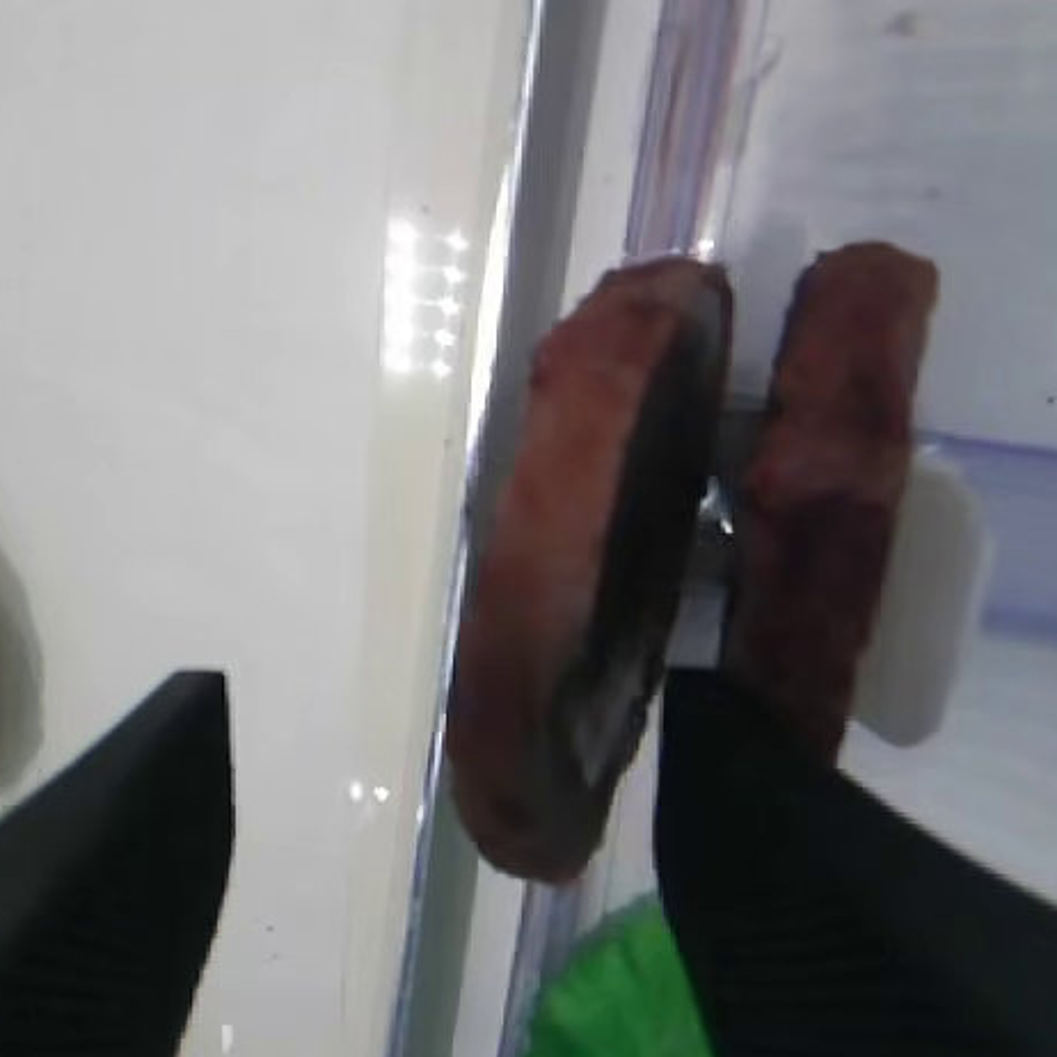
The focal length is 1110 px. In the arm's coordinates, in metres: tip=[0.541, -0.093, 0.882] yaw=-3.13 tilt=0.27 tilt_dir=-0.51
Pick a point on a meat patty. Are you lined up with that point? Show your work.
Meat patty: at (593, 575)
Where the gripper would land: (450, 731)
Offset right in the picture ~ 0.015 m
Offset up in the picture ~ 0.020 m
Picture right, in the arm's axes = (cos(yaw), sin(yaw)) = (cos(-3.13), sin(-3.13)) = (-1.000, -0.012)
Picture up, in the arm's axes = (-sin(yaw), cos(yaw)) = (0.012, -1.000)
Move = offset right * picture right + offset up * picture up = 0.015 * (-1.000, -0.012) + 0.020 * (0.012, -1.000) = (-0.015, -0.020) m
Target = tip + move = (0.541, -0.093) + (-0.015, -0.020) = (0.526, -0.113) m
Distance to move = sqrt((-0.015)**2 + (-0.020)**2) = 0.025 m
Lined up (within 0.02 m)? 0.025 >= 0.02, so no
